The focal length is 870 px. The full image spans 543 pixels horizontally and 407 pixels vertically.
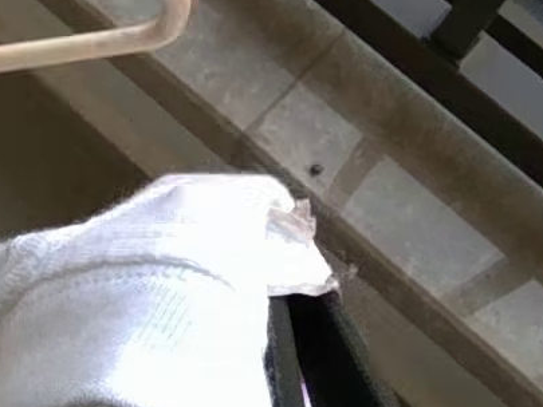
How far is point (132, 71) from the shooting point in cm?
54.2

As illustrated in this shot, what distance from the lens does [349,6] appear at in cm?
48.9

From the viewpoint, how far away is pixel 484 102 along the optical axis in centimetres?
47.4

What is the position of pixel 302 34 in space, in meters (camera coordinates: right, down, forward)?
(0.016, -0.099, 0.529)

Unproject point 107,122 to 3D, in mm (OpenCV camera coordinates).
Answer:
(-128, -63, 681)

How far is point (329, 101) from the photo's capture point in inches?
20.44

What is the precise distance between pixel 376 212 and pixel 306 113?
70 millimetres

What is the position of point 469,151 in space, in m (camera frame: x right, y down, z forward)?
(0.111, -0.029, 0.520)

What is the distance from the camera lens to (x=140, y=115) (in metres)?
0.627

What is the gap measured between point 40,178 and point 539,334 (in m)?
0.441

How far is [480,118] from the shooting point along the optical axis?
0.481 meters

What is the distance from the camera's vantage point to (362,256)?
0.506 meters

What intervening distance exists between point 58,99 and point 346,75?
0.296 meters

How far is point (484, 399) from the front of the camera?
580mm

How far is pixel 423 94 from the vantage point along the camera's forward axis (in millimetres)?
527
